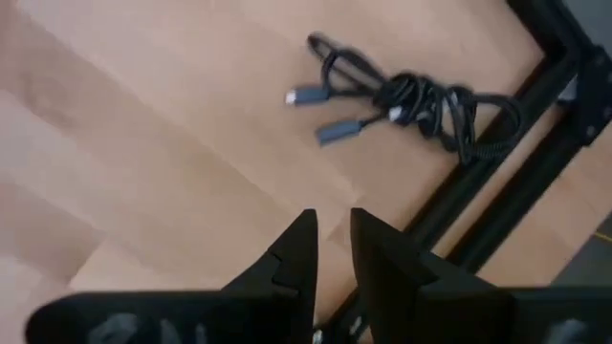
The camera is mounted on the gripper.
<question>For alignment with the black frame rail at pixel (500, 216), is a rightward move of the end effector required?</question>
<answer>yes</answer>
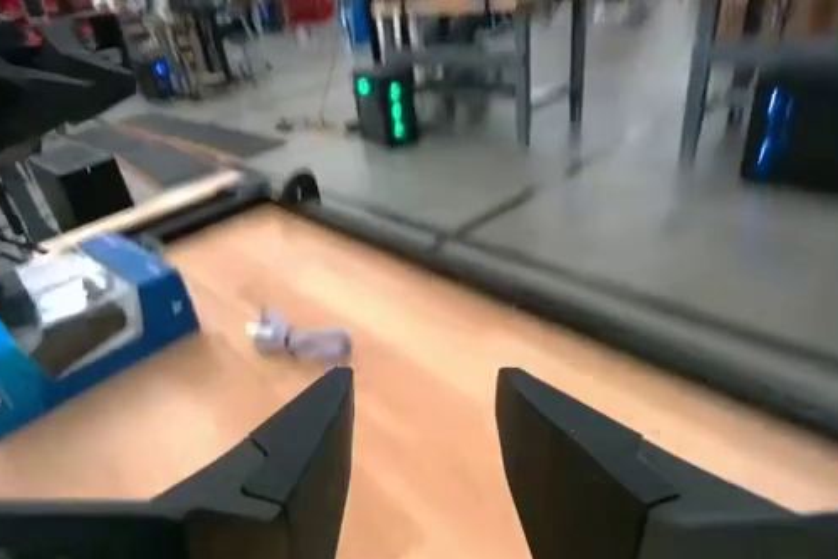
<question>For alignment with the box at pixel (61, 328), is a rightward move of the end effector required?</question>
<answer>no</answer>
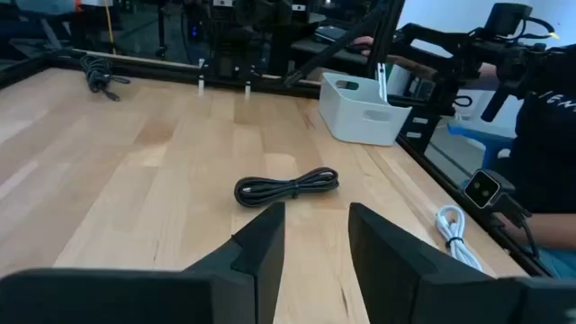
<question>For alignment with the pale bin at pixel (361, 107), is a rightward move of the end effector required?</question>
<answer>yes</answer>
